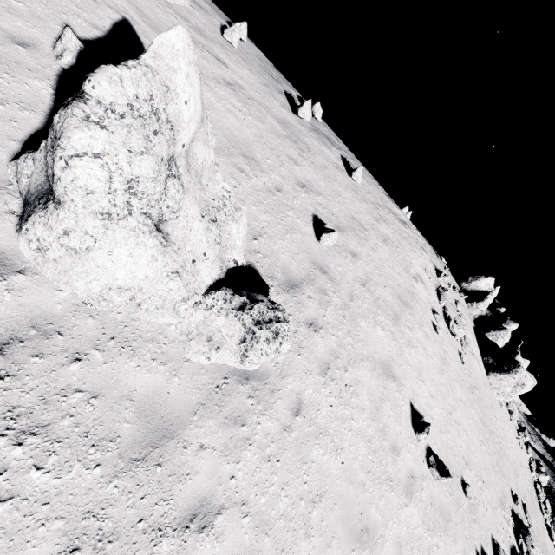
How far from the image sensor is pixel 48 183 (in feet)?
11.4

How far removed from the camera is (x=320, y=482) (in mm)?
5285

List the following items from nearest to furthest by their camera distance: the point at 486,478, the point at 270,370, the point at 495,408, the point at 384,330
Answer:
the point at 270,370 < the point at 384,330 < the point at 486,478 < the point at 495,408

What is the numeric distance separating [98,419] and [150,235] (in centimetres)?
237

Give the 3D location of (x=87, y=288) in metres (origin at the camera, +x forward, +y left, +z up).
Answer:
(3.75, 2.57, -0.15)

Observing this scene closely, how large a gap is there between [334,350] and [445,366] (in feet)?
29.3

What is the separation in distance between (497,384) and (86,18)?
27579 mm

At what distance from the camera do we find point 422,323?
12.9 meters

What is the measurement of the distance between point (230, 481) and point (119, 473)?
5.35 feet

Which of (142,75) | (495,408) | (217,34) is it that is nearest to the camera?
(142,75)

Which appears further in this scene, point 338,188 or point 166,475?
point 338,188

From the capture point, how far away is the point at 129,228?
3605 mm

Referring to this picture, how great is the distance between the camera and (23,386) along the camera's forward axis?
3.05 meters

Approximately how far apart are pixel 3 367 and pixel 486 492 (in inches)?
627

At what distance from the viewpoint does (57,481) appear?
2.92 metres

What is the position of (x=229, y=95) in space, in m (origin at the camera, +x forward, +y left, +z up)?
(8.86, 1.54, 5.80)

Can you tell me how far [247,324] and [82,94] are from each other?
369cm

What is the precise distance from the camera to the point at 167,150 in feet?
12.3

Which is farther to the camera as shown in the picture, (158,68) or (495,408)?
(495,408)

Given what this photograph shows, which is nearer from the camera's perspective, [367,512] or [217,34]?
[367,512]

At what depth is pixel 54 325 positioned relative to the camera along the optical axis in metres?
3.47

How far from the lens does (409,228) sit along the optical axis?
19219mm

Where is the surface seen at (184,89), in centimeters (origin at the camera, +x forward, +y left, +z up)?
(379, 127, 256)
